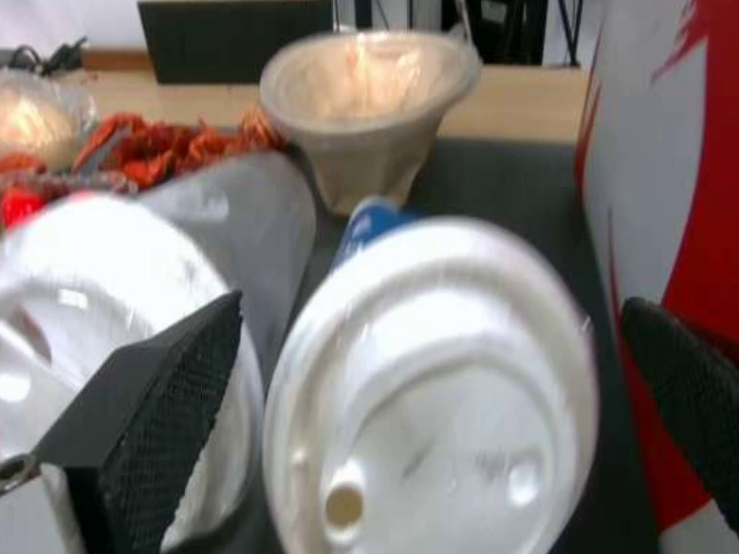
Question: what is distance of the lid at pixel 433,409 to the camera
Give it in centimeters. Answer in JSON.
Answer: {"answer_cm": 11.3}

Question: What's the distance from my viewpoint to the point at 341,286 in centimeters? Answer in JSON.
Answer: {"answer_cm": 11.5}

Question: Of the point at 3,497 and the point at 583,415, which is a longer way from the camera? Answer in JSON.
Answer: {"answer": "point at 583,415"}

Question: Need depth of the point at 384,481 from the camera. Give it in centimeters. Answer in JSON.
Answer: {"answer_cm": 11.6}

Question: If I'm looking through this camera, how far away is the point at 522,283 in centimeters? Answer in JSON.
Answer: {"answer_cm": 11.3}

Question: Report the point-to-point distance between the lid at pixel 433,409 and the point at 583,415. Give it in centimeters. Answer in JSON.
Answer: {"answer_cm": 4.4}

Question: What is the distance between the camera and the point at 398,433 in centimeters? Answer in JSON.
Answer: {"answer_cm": 11.4}

